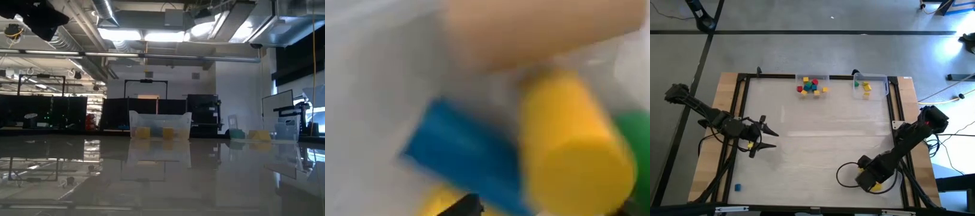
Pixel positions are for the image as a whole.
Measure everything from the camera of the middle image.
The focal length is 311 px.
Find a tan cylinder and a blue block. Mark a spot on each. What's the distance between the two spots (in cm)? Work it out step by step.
Tan cylinder: pixel (540, 17), depth ≈ 9.3 cm
Blue block: pixel (466, 160), depth ≈ 12.5 cm
Gap in the image plane ≈ 5.2 cm
Depth gap = 12.5 - 9.3 = 3.2 cm
Straight-line distance = √(gap in the image plane² + depth gap²) = √(5.2² + 3.2²) = 6.1 cm
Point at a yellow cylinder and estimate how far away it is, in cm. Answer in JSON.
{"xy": [579, 160], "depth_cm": 8.3}
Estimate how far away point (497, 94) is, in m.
0.140
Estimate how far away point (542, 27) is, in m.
0.095
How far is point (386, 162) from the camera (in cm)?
15.8
